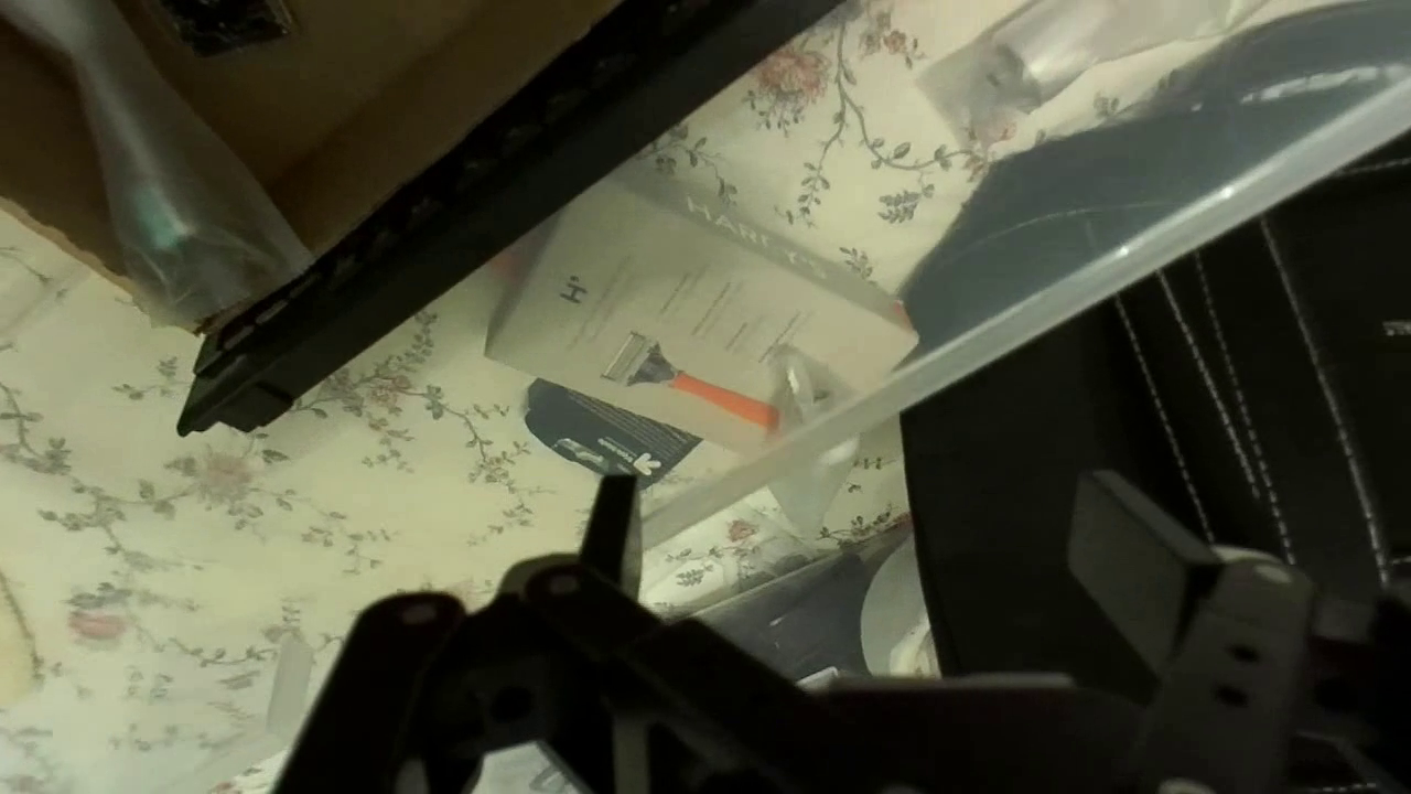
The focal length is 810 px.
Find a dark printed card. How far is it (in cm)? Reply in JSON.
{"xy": [606, 430], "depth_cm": 47.4}
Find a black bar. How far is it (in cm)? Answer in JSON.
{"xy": [496, 208], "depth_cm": 26.9}
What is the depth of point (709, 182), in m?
0.404
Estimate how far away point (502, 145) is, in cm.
26.7
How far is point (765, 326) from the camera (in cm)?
39.5
